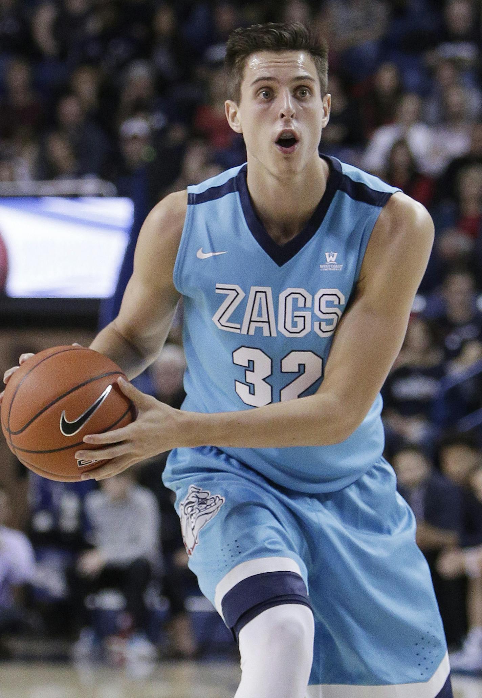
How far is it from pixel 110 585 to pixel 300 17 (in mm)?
7239

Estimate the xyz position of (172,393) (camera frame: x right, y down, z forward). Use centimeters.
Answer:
(-50, 32, 1380)

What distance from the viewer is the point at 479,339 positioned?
13.9 meters

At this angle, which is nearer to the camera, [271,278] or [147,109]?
[271,278]

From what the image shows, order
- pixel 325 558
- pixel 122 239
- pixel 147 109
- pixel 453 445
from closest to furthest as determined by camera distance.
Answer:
1. pixel 325 558
2. pixel 453 445
3. pixel 122 239
4. pixel 147 109

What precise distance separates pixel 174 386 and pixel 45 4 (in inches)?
377

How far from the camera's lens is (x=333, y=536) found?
545 cm

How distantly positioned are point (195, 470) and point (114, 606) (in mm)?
8160

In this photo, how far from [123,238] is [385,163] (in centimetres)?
230

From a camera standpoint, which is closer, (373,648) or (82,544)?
(373,648)

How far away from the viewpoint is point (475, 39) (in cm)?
1889

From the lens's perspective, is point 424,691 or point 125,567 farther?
point 125,567

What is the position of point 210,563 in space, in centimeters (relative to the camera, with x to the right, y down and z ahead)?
(-8, 59, 518)

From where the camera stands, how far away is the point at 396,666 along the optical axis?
546 centimetres

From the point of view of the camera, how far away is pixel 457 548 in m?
12.0

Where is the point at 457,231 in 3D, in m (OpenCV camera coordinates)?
(1.74, -0.95, 15.30)

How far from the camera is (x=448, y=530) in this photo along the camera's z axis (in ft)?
39.6

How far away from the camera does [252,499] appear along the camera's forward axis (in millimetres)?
5348

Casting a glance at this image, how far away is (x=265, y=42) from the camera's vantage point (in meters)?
5.43

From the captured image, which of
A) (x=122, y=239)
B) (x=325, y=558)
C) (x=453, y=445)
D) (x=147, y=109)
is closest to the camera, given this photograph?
(x=325, y=558)

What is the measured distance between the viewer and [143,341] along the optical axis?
19.7ft

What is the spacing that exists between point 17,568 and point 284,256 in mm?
8477

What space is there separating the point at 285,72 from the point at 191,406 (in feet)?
3.94
